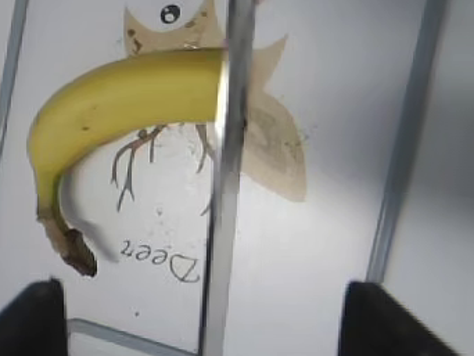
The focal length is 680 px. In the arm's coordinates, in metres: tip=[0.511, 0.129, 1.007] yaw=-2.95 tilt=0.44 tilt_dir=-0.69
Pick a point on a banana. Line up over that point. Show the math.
Banana: at (139, 92)
Spot straight below the gripper: (324, 204)
Error right in the image ≈ -0.086 m
Error up in the image ≈ 0.054 m
Image right, in the arm's axes = (cos(yaw), sin(yaw)) = (cos(-2.95), sin(-2.95)) = (-0.982, -0.190)
Image up, in the arm's axes = (-sin(yaw), cos(yaw)) = (0.190, -0.982)
Move = error right × image right + error up × image up = -0.086 × (-0.982, -0.190) + 0.054 × (0.190, -0.982) = (0.095, -0.037) m
New position = tip + move = (0.511, 0.129) + (0.095, -0.037) = (0.606, 0.092) m
Distance to move = √(0.095² + (-0.037)²) = 0.102 m
Lined up already (within 0.02 m)? 0.102 ≥ 0.02, so no
